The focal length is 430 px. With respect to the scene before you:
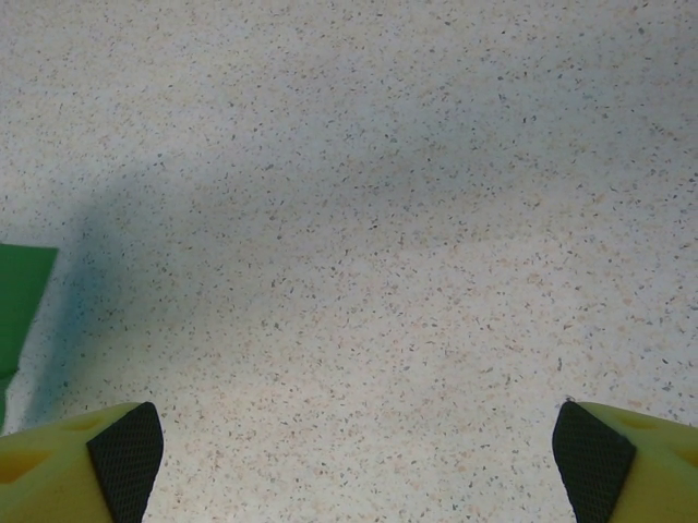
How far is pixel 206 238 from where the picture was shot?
1.133 feet

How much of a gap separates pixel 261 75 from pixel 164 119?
9.8 cm

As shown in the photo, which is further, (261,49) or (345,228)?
(261,49)

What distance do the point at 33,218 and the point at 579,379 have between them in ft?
1.55

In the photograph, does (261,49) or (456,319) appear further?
(261,49)

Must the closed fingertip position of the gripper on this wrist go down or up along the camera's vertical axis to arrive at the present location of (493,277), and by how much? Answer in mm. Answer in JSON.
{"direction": "up", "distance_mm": 27}

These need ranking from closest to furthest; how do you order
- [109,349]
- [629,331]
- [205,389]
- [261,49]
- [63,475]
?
[63,475]
[629,331]
[205,389]
[109,349]
[261,49]

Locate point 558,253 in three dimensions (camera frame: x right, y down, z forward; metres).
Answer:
(0.137, -0.008, 0.279)

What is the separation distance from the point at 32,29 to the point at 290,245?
0.40m

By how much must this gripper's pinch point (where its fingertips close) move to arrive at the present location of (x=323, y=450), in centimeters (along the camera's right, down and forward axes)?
(-2.0, 9.0, 19.4)

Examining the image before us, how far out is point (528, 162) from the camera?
29.7 cm

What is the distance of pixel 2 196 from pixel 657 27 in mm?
574

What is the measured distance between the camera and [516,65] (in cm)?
31.5

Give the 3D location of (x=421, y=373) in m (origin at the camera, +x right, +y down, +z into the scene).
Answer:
(0.047, 0.071, 0.283)

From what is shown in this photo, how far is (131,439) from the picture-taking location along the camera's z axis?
0.08 meters

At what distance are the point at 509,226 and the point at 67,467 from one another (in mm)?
278

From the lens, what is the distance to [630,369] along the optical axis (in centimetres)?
25.5

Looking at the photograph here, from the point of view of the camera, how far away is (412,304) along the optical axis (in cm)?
29.5

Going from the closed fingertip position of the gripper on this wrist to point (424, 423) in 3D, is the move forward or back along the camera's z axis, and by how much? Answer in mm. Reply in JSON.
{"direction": "forward", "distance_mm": 183}

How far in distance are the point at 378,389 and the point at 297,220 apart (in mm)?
139

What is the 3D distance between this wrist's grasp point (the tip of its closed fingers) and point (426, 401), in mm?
199

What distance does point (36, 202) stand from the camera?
0.40 m

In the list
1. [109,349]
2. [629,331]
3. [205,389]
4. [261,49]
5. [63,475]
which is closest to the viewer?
[63,475]

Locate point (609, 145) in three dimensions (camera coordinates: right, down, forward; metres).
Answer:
(0.175, -0.082, 0.287)

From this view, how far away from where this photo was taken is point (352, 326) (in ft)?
0.99

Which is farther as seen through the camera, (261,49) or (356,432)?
(261,49)

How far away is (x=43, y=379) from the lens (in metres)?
0.35
